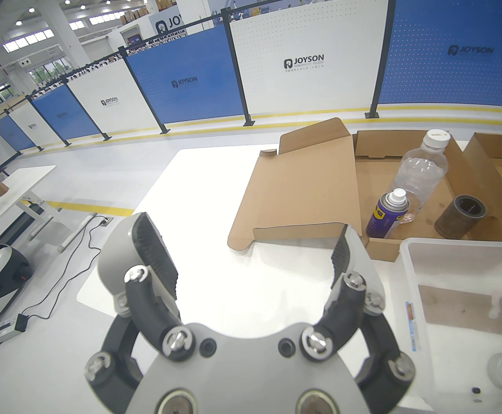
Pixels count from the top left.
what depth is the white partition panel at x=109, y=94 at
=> 277.7 centimeters from the camera.
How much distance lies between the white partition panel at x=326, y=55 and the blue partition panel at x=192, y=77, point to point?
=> I get 156.8 centimeters.
